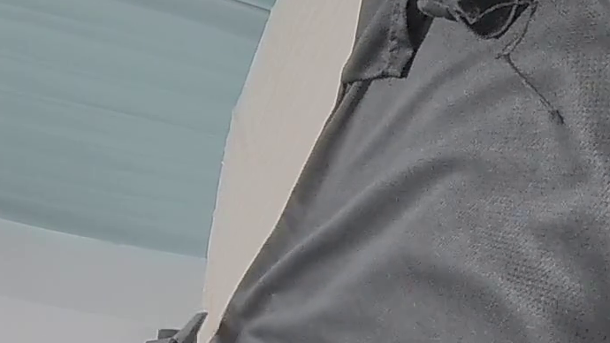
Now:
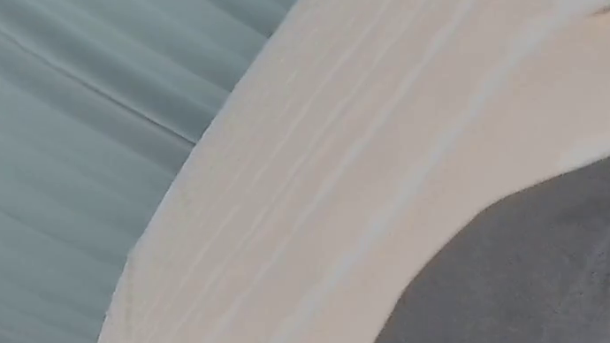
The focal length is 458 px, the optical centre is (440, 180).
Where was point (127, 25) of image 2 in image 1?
out of view
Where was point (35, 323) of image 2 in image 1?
[160, 203]
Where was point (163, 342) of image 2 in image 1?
[275, 117]
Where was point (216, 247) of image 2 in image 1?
[305, 36]
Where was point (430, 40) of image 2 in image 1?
out of view
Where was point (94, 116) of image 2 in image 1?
[179, 6]
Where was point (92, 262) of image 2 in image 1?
[200, 136]
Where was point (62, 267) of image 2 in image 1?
[175, 146]
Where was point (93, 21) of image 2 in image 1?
out of view
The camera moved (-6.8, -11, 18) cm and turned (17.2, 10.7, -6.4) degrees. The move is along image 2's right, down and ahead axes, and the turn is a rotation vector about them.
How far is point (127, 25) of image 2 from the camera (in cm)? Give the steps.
Same point in image 1: out of view, so can't triangulate
Depth by eye: about 113.0 cm
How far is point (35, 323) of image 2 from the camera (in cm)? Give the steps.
Same point in image 1: (160, 203)
Lens distortion: too large to triangulate
Depth by eye: about 154.1 cm
